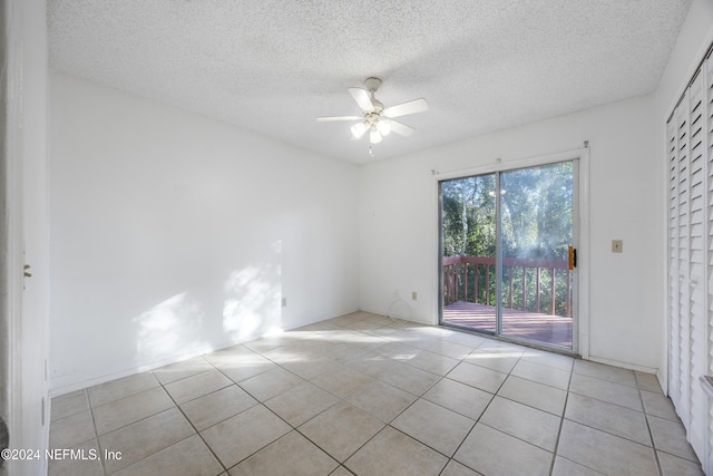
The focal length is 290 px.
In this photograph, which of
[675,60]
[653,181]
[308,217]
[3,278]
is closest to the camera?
[3,278]

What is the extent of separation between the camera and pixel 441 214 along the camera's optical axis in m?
3.95

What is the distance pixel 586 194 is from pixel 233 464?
3536 mm

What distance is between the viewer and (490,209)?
3.54m

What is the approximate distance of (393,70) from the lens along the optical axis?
218 centimetres

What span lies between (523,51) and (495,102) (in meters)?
0.71

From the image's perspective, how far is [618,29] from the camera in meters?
1.76

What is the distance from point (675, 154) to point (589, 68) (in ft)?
2.75

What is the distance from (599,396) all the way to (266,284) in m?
3.28

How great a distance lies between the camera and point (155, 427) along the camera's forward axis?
1.83m

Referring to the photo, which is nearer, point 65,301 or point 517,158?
point 65,301

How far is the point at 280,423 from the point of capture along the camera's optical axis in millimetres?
1869

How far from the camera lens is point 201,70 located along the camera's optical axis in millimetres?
2205

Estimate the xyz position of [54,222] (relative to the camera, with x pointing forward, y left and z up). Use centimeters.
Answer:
(212, 222, 11)

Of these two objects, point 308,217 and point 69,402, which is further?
point 308,217

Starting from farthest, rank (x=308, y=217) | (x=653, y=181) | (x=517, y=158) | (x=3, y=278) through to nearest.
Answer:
(x=308, y=217) → (x=517, y=158) → (x=653, y=181) → (x=3, y=278)

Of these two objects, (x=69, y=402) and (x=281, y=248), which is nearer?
(x=69, y=402)

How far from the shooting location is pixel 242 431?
1.79 m

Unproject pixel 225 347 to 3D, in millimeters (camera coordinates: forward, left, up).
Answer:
(3117, 1413, -1178)

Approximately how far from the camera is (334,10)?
5.37 feet

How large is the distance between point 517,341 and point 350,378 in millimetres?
2029

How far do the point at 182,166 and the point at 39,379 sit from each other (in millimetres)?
2002

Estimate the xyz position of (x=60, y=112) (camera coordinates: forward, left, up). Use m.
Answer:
(2.18, 2.23, 0.95)
